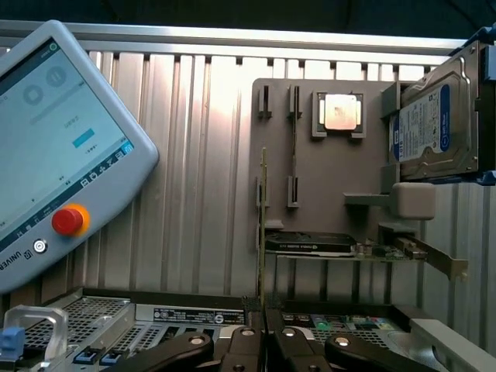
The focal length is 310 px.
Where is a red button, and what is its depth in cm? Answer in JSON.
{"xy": [67, 218], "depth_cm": 32.6}
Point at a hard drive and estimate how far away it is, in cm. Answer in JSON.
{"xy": [442, 141], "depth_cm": 26.5}
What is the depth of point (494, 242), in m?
0.379
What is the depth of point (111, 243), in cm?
38.2
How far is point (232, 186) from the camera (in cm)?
38.1
